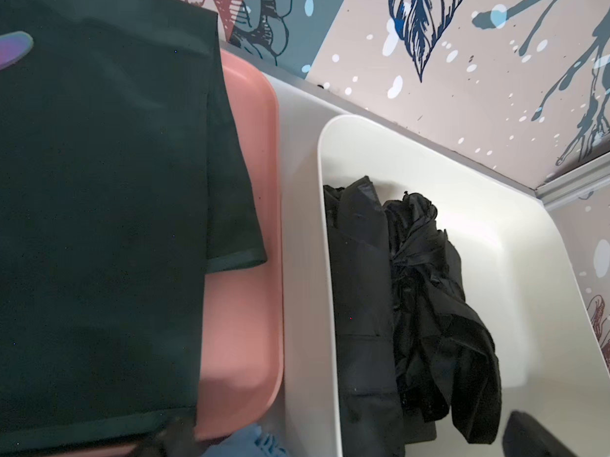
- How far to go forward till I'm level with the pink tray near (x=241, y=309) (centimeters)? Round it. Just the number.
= 11
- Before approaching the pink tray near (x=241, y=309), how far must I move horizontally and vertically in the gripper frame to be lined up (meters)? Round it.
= left 0.07 / down 0.05
